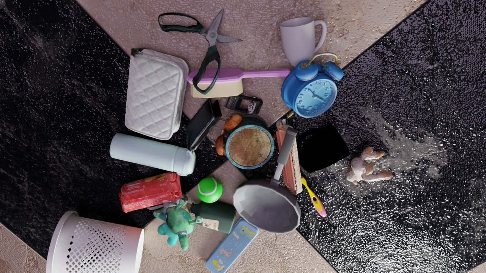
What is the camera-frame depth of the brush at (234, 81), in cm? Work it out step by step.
Edge pixels: (186, 78), (288, 74)
Actual size across the view: about 22.7 cm
Size in the image = sqrt((288 - 186)^2 + (78 - 74)^2) = 102 px
Focal length: about 350 px
Distance from the camera = focal length * actual size / size in the image = 350 * 22.7 / 102 = 77.9 cm
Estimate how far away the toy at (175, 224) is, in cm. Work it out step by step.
Edge pixels: (154, 211), (188, 247)
Actual size across the view: about 13.1 cm
Size in the image = sqrt((188 - 154)^2 + (247 - 211)^2) = 50 px
Distance from the camera = focal length * actual size / size in the image = 350 * 13.1 / 50 = 91.7 cm
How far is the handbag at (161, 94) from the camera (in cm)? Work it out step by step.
Edge pixels: (161, 52), (147, 136)
Actual size across the view: about 19.8 cm
Size in the image = sqrt((161 - 147)^2 + (136 - 52)^2) = 85 px
Distance from the camera = focal length * actual size / size in the image = 350 * 19.8 / 85 = 81.5 cm
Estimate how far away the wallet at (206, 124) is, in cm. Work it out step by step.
Edge pixels: (218, 102), (187, 144)
Actual size across the view: about 12.4 cm
Size in the image = sqrt((218 - 187)^2 + (144 - 102)^2) = 52 px
Distance from the camera = focal length * actual size / size in the image = 350 * 12.4 / 52 = 83.5 cm
